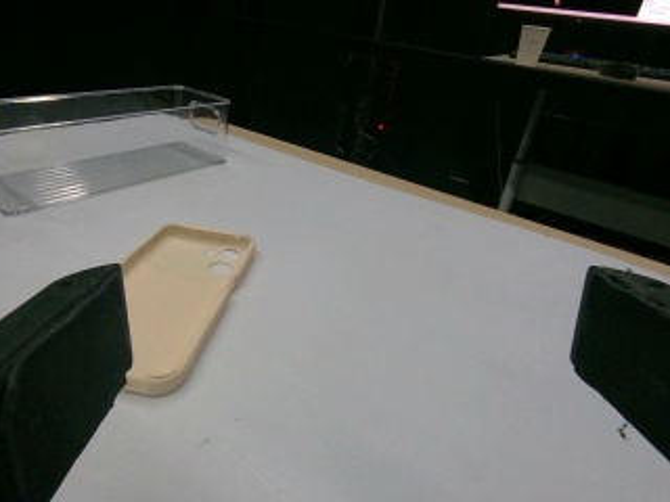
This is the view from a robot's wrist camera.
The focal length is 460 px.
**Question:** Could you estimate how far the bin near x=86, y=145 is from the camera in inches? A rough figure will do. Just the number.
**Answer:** 16

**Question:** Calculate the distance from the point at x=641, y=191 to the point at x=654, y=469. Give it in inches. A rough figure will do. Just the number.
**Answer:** 63

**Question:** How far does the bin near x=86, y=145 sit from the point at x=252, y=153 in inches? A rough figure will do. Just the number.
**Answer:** 9

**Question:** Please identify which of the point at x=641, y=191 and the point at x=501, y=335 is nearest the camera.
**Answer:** point at x=501, y=335

